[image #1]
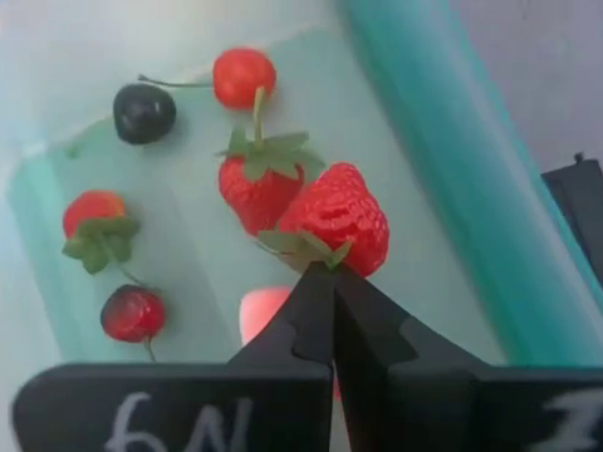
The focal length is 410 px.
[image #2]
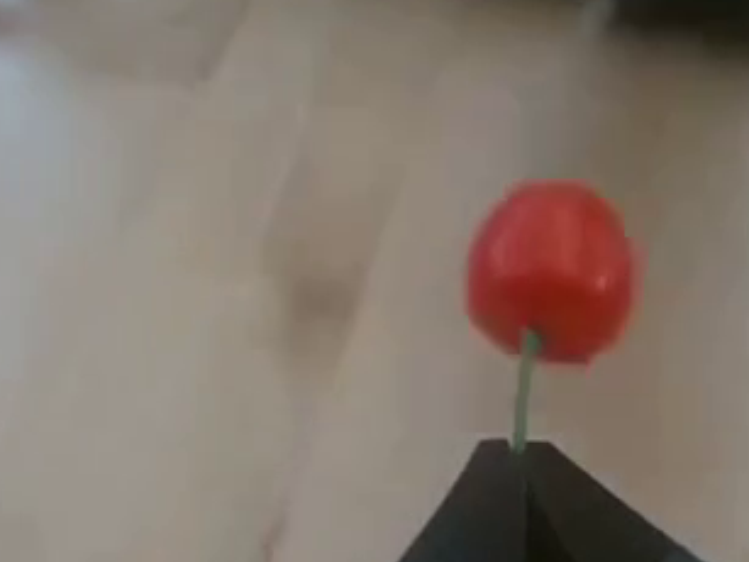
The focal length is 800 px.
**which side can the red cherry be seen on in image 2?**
Right

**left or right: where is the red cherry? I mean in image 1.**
Left

